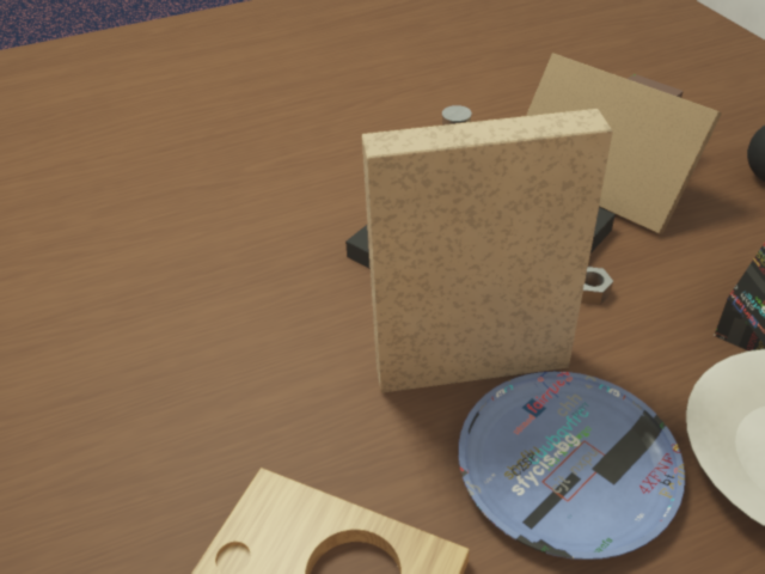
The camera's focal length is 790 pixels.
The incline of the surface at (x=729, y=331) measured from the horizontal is 90 deg.
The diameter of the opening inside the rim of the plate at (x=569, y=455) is 13 centimetres.
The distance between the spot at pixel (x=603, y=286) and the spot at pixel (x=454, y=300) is 15 centimetres.
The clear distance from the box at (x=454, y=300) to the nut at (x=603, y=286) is 5 centimetres.
